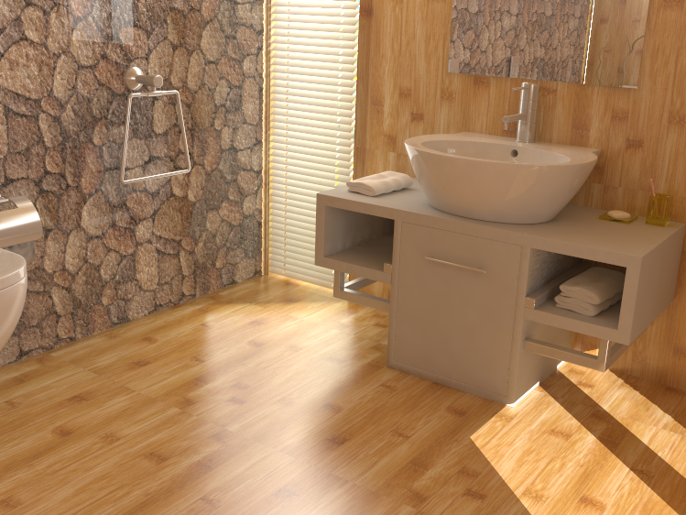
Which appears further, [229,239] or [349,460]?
[229,239]

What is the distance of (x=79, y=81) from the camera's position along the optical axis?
2730 millimetres

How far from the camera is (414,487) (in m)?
2.14

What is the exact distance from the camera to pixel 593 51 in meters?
2.68

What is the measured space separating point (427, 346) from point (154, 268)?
1142 millimetres

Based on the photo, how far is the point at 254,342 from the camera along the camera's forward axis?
9.90 feet

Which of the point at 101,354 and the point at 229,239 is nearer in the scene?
the point at 101,354

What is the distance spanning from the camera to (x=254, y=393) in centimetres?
262

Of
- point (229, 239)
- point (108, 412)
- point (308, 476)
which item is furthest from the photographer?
point (229, 239)

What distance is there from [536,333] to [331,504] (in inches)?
37.4

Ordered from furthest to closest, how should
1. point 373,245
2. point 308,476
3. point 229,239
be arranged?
point 229,239, point 373,245, point 308,476

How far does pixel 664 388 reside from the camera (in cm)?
275

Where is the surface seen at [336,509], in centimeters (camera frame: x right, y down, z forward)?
(-2, 63, 203)

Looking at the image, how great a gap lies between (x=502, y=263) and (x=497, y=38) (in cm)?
88

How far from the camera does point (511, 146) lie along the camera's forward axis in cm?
278

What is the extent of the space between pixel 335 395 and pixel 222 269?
108cm

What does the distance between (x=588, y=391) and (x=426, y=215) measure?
2.66ft

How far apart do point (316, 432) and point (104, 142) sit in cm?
128

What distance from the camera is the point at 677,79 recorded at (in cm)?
255

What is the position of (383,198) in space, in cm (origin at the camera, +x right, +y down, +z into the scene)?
(14, -21, 282)

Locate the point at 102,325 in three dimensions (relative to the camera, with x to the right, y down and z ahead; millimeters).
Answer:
(-890, 252, 3019)

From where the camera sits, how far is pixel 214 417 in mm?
2458

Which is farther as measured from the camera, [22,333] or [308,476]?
[22,333]
